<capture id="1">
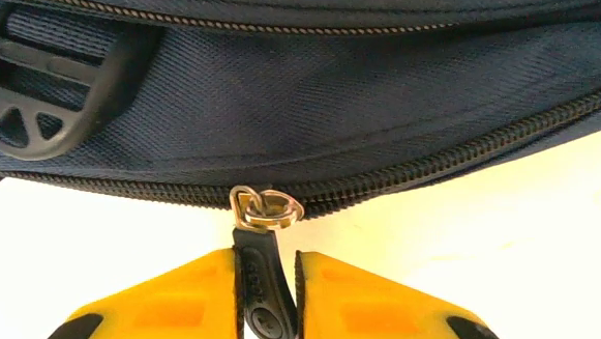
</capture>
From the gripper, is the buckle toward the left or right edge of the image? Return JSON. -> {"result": "left"}
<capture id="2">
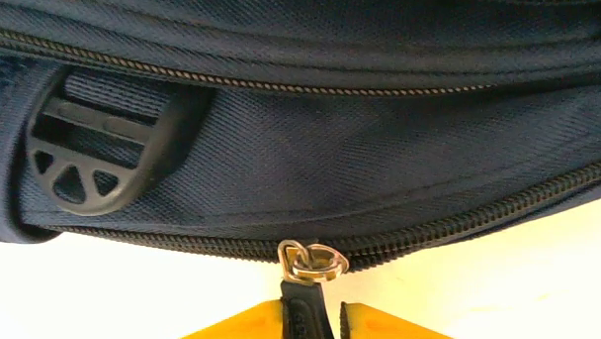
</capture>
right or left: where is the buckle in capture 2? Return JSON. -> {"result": "left"}
